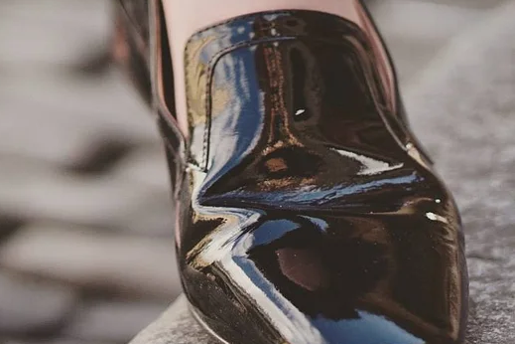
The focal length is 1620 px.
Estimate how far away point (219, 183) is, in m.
0.556
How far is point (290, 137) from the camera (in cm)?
56.1
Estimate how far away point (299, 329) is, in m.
0.518
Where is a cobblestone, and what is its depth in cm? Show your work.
Location: (94, 260)
Endpoints: (1, 249), (176, 272)
Size in the image = √((176 − 1)² + (272 − 249)²) = 177 px
Physical size ≈ 9.6 cm
Depth = focal length × physical size ÷ size in the image = 1620 × 9.6 ÷ 177 = 87.9 cm
